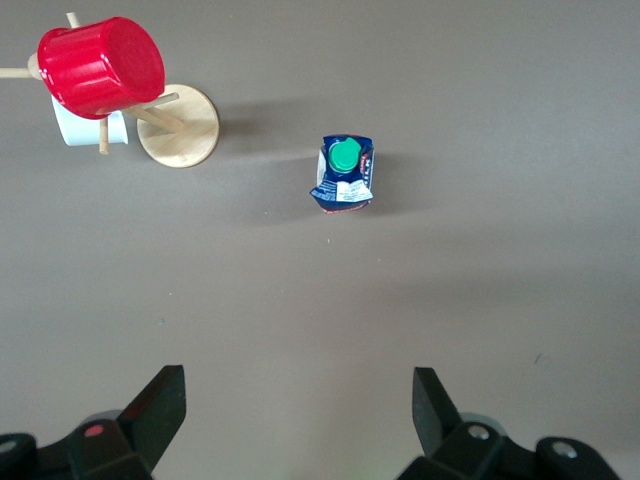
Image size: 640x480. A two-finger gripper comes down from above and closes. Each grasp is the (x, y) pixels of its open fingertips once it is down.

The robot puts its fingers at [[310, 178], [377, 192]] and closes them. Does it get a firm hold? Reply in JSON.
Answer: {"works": true}

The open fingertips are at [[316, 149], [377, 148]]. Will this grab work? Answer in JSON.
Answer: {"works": true}

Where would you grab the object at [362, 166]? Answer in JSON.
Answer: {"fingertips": [[309, 173], [380, 176]]}

